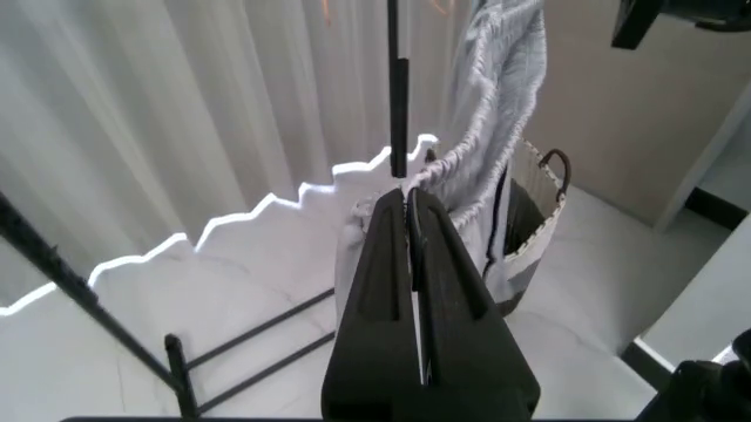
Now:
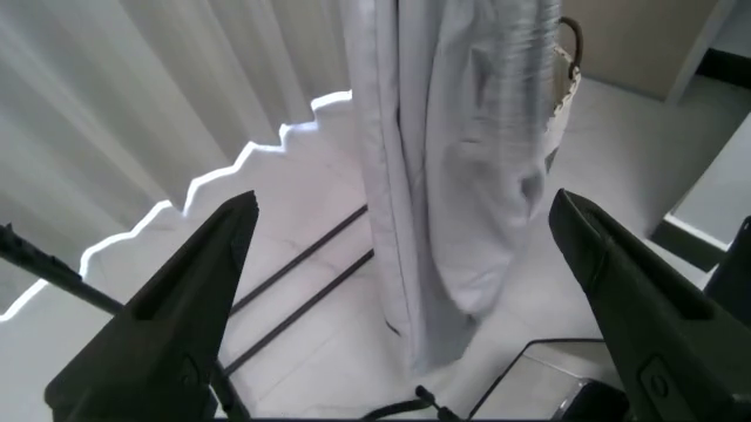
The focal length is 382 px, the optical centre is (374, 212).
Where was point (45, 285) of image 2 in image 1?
[54, 289]
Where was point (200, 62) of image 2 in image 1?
[242, 121]
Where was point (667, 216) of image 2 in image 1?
[636, 339]
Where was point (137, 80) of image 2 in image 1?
[186, 127]
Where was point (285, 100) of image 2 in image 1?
[310, 162]
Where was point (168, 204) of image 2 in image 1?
[183, 237]
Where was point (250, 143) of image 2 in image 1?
[270, 195]
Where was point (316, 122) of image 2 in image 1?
[334, 186]
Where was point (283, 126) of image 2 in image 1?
[303, 184]
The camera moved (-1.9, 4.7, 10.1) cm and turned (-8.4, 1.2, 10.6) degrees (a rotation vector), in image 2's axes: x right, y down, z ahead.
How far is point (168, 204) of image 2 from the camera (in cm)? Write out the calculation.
Same point in image 1: (183, 237)
Lens distortion: small
Without the rotation = (183, 237) rotated by (8.4, -1.2, -10.6) degrees = (177, 217)
Disparity in y = 217 - 204 = 13 px
Pixels from centre = 217 - 212 = 5 px
Depth = (focal length * move down - pixels from centre * move ahead) / disparity = (382 * 4.7 - 5 * 10.1) / 13 = (1795.4 - 50.5) / 13 = 1744.9 / 13 = 134.2 cm
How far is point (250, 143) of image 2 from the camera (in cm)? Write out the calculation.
Same point in image 1: (270, 195)
Lens distortion: small
Without the rotation = (270, 195) rotated by (8.4, -1.2, -10.6) degrees = (253, 159)
Disparity in y = 159 - 143 = 16 px
Pixels from centre = 159 - 212 = -53 px
Depth = (focal length * move down - pixels from centre * move ahead) / disparity = (382 * 4.7 - (-53) * 10.1) / 16 = (1795.4 - (-535.3)) / 16 = 2330.7 / 16 = 145.7 cm
